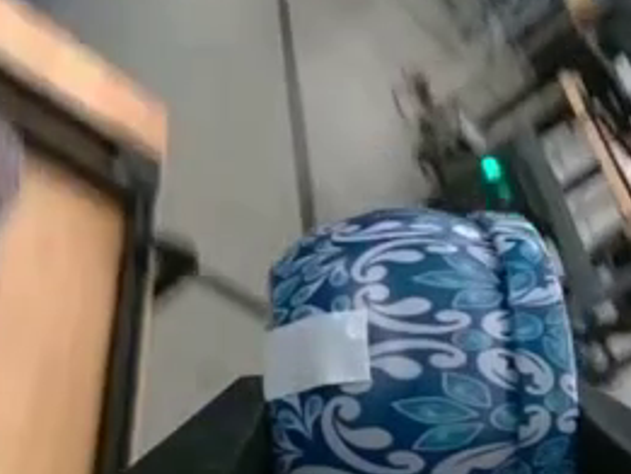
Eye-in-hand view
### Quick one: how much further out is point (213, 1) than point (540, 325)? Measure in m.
3.17 m.

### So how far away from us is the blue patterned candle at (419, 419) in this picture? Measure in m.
0.09 m.

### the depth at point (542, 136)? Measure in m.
3.99 m.

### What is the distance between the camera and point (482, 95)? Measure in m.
5.27 m.

